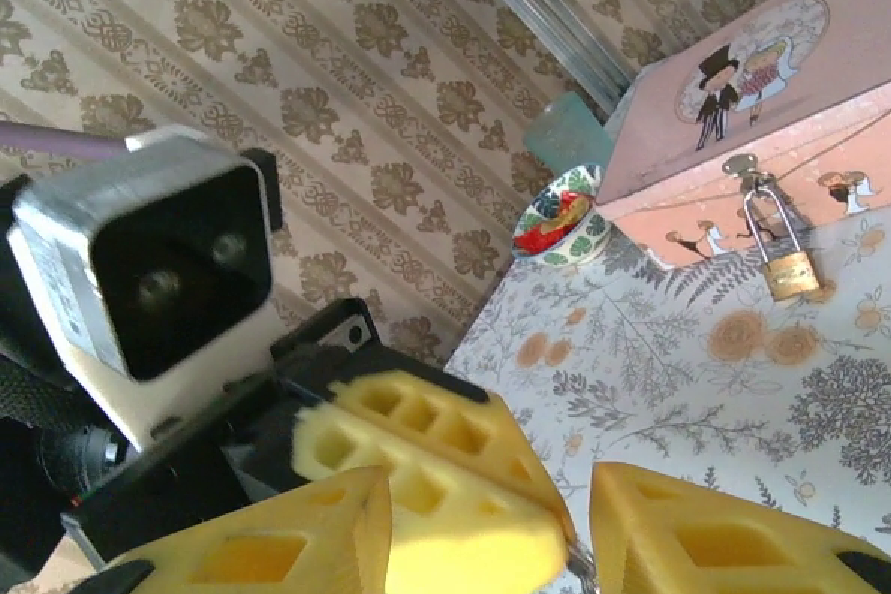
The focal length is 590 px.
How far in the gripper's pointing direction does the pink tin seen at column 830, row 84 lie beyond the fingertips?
27.7 cm.
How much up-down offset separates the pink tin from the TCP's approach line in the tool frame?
Up: 2.9 cm.
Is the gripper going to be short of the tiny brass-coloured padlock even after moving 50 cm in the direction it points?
No.
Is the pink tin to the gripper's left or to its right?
Right.
